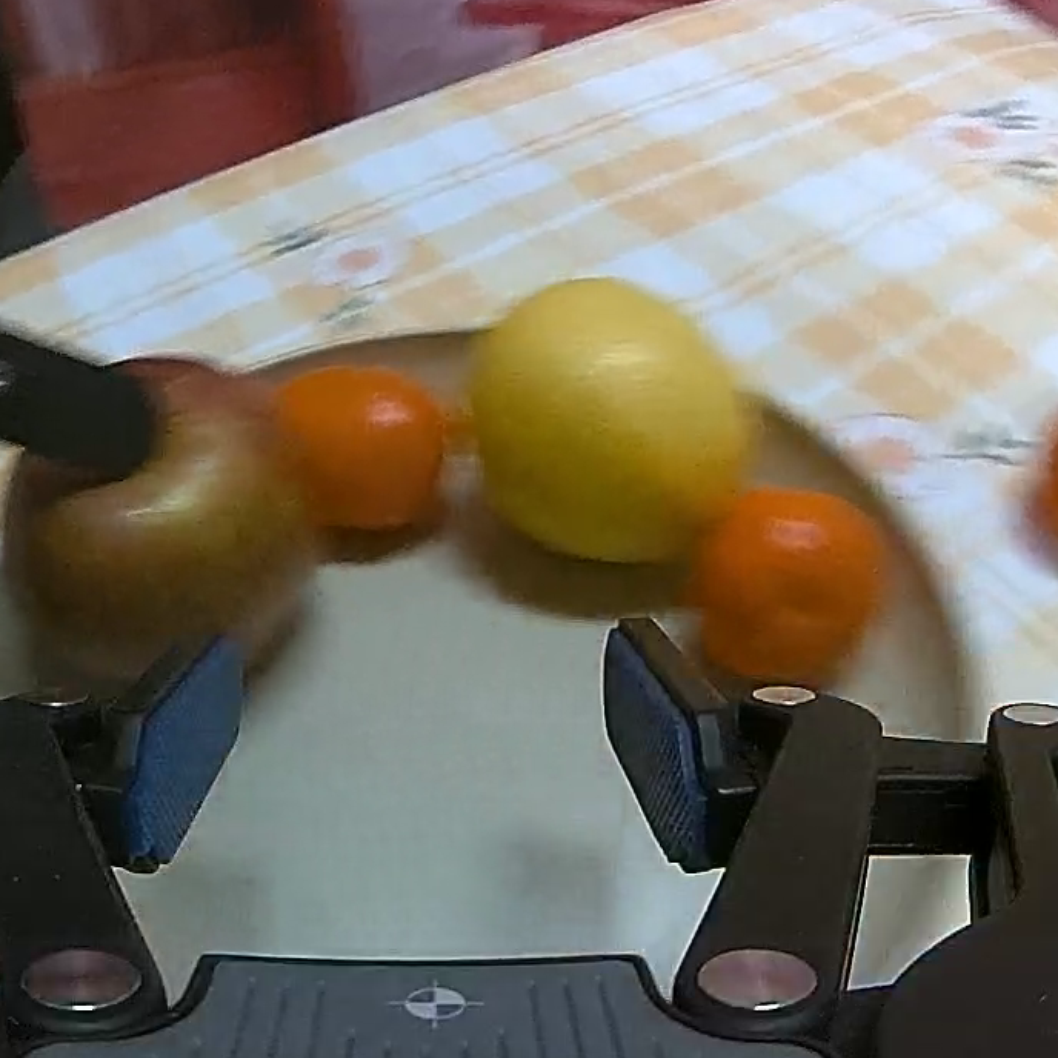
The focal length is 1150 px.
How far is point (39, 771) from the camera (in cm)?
8.1
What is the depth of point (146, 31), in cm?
61.4
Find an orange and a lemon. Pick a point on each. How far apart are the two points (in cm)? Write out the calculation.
Orange: at (794, 566), depth ≈ 19.9 cm
Lemon: at (614, 428), depth ≈ 21.5 cm
Difference across the image ≈ 4.0 cm
Depth difference = 21.5 - 19.9 = 1.6 cm
Distance = √(difference across the image² + depth difference²) = √(4.0² + 1.6²) = 4.3 cm
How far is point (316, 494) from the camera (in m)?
0.241
